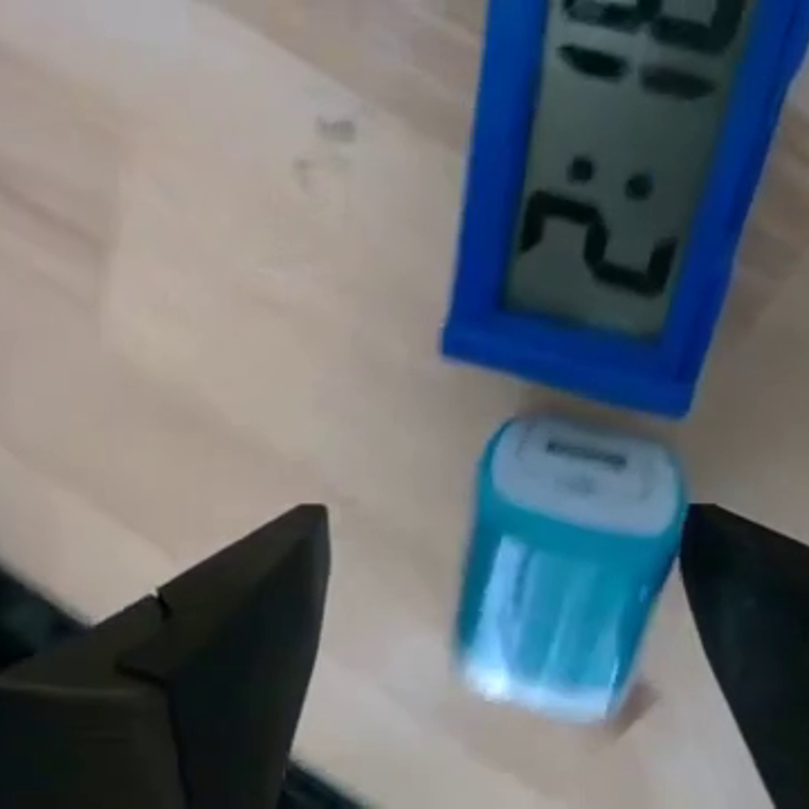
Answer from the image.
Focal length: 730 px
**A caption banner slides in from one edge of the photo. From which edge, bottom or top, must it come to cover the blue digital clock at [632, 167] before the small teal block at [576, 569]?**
top

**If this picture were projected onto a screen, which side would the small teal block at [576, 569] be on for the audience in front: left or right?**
right

